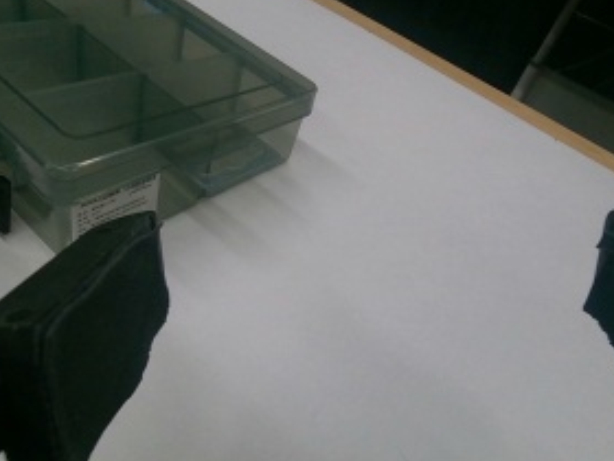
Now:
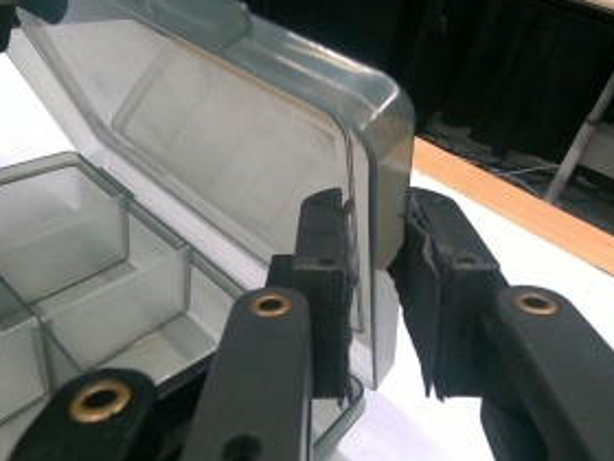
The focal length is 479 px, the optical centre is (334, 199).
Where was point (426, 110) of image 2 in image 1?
hidden
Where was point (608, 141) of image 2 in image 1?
[548, 84]
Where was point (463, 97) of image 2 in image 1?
[422, 37]
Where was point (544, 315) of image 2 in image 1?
on the gripper
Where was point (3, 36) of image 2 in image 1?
moved
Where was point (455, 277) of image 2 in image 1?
on the gripper
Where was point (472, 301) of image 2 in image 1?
on the gripper
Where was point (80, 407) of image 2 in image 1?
on the gripper
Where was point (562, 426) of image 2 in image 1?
on the gripper
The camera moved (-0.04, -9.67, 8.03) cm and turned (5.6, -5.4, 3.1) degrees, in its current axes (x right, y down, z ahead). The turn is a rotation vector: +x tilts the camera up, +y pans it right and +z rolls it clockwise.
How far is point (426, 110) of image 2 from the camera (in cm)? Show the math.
Match in image 1: hidden, so can't triangulate
Depth ~ 190.4 cm
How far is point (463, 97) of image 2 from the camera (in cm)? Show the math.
Match in image 1: (422, 37)
Lens distortion: small
With the camera's turn undone = (422, 37) rotated by (-5.6, 5.4, -3.1) degrees = (459, 79)
Parallax in y = 79 - 97 = -18 px
Pixels from centre = 79 - 199 = -120 px
Depth = (focal length * move down - pixels from centre * move ahead) / parallax = (479 * (-9.67) - (-120) * 8.03) / (-18) = (-4631.93 - (-963.6)) / (-18) = -3668.33 / (-18) = 203.8 cm
